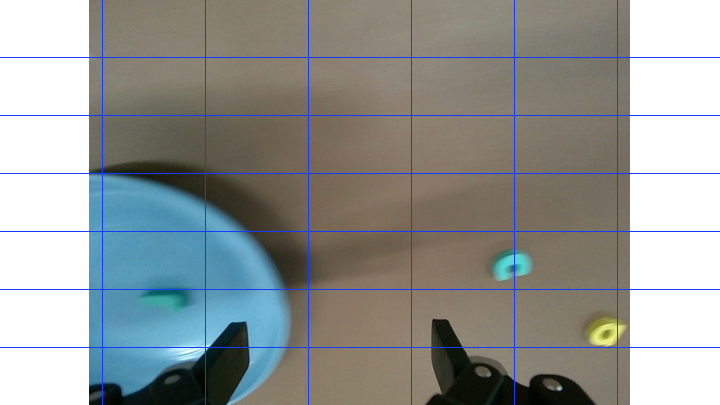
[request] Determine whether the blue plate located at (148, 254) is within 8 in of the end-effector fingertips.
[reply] yes
